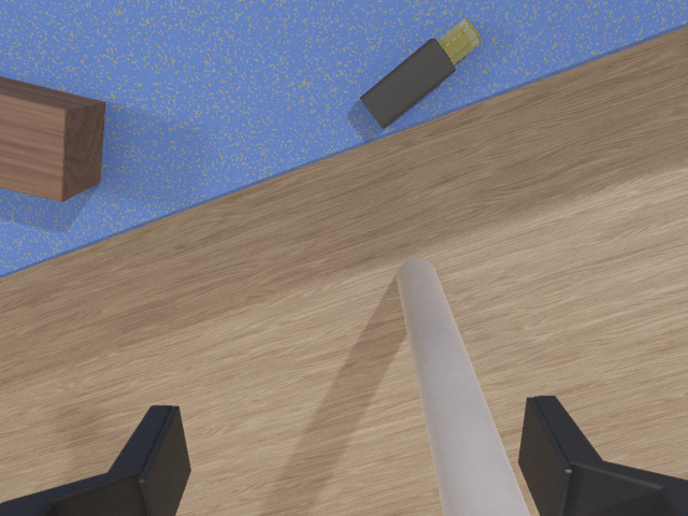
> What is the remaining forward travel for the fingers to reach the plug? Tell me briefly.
128 mm.
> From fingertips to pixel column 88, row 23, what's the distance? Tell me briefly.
207 mm away.
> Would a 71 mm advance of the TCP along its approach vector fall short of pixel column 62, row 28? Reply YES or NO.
YES
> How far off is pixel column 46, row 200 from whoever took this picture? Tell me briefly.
Estimated at 253 mm.
